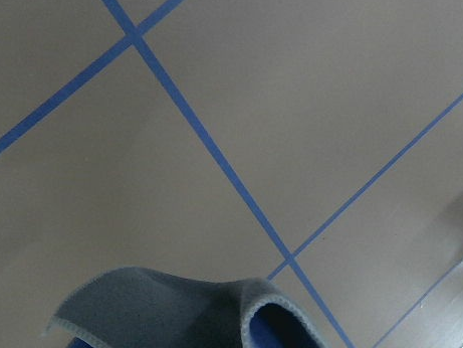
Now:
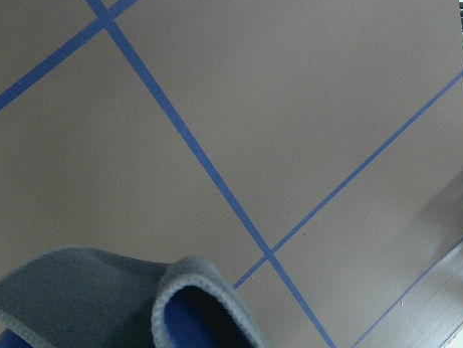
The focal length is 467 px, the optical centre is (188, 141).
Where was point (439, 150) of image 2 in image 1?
[458, 154]
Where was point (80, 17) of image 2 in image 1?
[110, 35]
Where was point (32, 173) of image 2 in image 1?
[64, 184]
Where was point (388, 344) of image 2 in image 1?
[407, 346]
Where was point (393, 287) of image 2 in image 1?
[412, 289]
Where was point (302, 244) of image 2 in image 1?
[322, 249]
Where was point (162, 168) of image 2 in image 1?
[186, 177]
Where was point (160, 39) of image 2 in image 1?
[185, 54]
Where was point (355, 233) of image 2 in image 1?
[374, 237]
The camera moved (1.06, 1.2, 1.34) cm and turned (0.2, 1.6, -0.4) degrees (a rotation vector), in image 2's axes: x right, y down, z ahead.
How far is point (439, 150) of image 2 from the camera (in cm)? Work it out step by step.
In image 1: (458, 154)
Lens distortion: small
Without the rotation = (458, 154) rotated by (-0.2, -1.6, 0.4) degrees = (441, 157)
Parallax in y = 157 - 150 = 7 px, too small to triangulate
Depth ≈ 74.7 cm
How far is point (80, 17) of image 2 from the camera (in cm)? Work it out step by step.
In image 1: (110, 35)
Lens distortion: small
Without the rotation = (110, 35) rotated by (-0.2, -1.6, 0.4) degrees = (97, 36)
Parallax in y = 36 - 17 = 19 px
Pixels from centre = 36 - 141 = -105 px
Depth = (focal length × move down - pixels from centre × move ahead) / parallax = (467 × 1.2 - (-105) × 1.34) / 19 = (560.4 - (-140.7)) / 19 = 701.1 / 19 = 36.9 cm
